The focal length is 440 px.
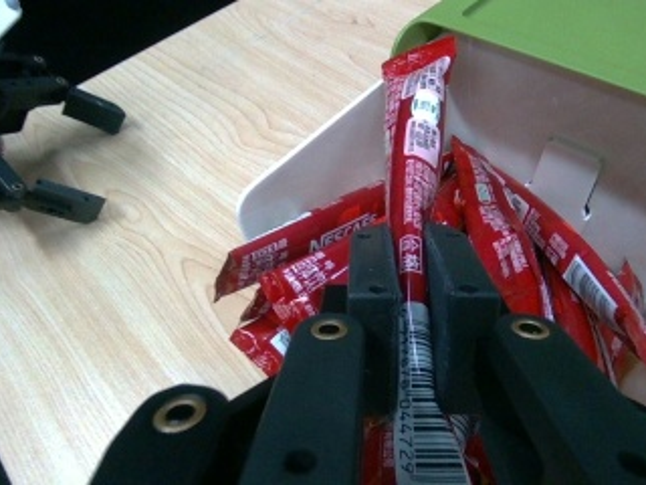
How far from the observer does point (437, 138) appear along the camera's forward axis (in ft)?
0.43

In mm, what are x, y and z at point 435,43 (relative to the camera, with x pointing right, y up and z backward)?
(42, 73, -158)

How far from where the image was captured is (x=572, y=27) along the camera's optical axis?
0.524 ft

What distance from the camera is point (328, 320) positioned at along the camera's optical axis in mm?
75

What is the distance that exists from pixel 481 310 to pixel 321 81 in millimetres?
340

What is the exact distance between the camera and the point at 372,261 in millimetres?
90

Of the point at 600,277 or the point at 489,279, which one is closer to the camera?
the point at 489,279

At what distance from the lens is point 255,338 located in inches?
6.79

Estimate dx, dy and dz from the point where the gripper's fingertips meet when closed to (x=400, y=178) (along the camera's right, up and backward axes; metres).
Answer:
(0.003, 0.024, -0.009)

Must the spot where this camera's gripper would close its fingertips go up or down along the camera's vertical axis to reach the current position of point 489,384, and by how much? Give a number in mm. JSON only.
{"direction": "down", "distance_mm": 17}

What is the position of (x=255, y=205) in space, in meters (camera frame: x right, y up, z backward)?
(-0.023, 0.013, -0.158)

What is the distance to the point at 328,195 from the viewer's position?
18.1cm

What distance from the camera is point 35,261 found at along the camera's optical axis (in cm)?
30.3

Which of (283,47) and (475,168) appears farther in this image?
(283,47)

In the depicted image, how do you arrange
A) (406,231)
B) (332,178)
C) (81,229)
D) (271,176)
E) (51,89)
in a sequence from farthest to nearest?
(51,89) > (81,229) > (332,178) > (271,176) > (406,231)

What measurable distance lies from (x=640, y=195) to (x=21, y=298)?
34.4 cm

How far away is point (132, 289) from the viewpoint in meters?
0.28

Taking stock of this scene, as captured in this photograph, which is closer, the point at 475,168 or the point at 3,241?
the point at 475,168

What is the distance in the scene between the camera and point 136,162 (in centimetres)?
34.8

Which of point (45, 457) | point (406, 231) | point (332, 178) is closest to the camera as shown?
point (406, 231)

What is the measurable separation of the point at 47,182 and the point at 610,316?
31.2cm

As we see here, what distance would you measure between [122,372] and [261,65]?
28.7 cm

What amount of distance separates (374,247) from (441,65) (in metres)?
0.09

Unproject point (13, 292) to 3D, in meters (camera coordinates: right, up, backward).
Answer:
(-0.192, -0.031, -0.290)

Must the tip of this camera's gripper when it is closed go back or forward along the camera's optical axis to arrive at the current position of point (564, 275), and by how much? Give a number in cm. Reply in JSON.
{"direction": "forward", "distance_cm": 3.1}

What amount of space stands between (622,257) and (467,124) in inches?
3.98

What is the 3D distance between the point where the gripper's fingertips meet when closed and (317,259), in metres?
0.06
